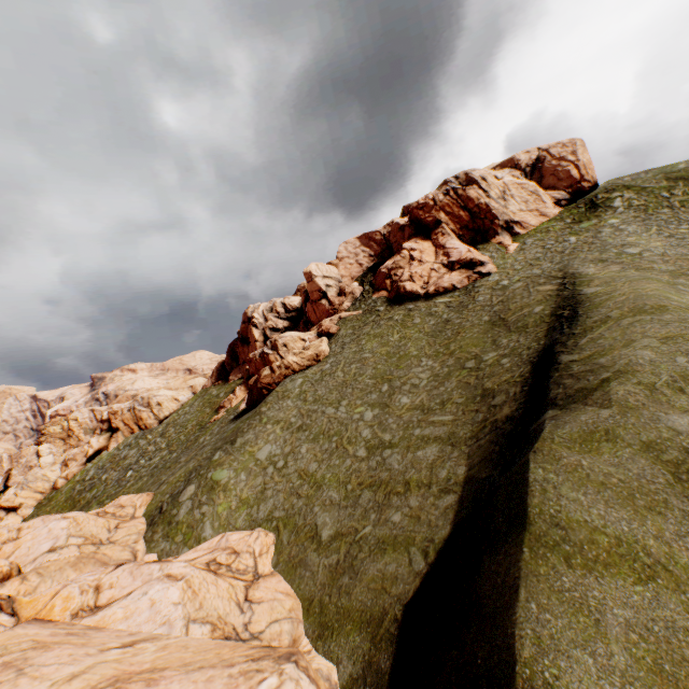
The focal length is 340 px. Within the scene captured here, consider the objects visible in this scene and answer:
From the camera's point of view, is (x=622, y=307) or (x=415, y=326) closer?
(x=622, y=307)

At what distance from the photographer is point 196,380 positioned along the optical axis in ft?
226

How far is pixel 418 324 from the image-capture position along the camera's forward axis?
3594 centimetres

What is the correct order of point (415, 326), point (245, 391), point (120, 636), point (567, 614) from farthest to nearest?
point (245, 391) > point (415, 326) > point (120, 636) > point (567, 614)

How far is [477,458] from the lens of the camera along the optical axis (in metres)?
17.0

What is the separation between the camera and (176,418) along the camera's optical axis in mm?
56125

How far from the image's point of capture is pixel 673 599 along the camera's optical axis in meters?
7.18

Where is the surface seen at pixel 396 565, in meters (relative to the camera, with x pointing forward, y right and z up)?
(14.63, 2.22, -9.40)

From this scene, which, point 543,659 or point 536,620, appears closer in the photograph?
point 543,659

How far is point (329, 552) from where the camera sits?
57.6 ft

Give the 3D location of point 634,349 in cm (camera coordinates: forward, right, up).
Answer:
(1393, 1173, -20)

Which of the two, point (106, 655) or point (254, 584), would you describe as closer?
point (106, 655)

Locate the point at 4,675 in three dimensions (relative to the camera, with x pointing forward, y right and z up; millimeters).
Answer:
(8664, -8542, -8326)

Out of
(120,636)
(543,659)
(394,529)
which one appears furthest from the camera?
(394,529)

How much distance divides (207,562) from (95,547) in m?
11.2

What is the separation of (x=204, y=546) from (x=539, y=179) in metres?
57.3

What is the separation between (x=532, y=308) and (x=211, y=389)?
51741 mm

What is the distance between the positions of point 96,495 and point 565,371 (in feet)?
178

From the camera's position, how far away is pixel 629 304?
57.8 feet

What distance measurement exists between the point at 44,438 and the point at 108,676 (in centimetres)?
7273

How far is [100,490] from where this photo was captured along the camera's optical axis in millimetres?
45469

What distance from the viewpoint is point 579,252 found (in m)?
33.0

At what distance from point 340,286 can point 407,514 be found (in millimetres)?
40053
